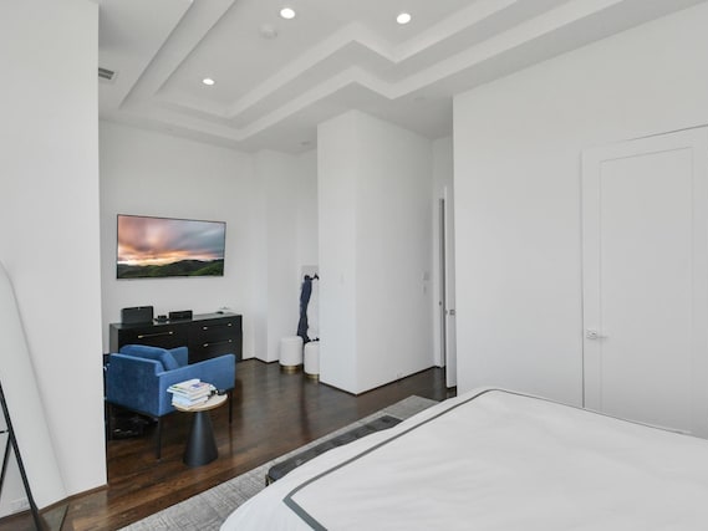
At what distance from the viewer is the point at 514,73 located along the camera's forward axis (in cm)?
328

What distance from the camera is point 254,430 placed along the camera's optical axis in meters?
3.22

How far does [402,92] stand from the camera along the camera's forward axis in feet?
12.2

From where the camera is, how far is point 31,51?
6.91ft

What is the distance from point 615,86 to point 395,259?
258cm

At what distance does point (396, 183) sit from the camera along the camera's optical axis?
4.57m

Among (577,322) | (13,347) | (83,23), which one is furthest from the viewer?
(577,322)

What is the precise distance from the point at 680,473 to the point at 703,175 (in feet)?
6.56

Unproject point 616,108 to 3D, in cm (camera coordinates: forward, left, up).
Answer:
(278, -193, 115)

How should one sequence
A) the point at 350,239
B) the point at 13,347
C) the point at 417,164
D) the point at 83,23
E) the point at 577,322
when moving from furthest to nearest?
1. the point at 417,164
2. the point at 350,239
3. the point at 577,322
4. the point at 83,23
5. the point at 13,347

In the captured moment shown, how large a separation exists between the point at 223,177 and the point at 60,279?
138 inches

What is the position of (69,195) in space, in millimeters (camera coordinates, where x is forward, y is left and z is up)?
(2231, 1810, 443)

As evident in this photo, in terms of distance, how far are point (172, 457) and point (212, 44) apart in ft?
11.4

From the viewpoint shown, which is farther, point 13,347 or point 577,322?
point 577,322

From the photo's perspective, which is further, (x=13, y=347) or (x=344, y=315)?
(x=344, y=315)

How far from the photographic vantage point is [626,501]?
4.03 ft

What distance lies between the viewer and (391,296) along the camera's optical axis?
14.8 ft

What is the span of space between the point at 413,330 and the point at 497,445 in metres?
3.26

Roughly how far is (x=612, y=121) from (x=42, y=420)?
4256mm

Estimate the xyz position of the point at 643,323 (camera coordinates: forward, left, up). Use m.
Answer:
(2.67, -2.04, -0.41)

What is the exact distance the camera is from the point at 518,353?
3265mm

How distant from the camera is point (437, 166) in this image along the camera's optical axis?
16.9ft
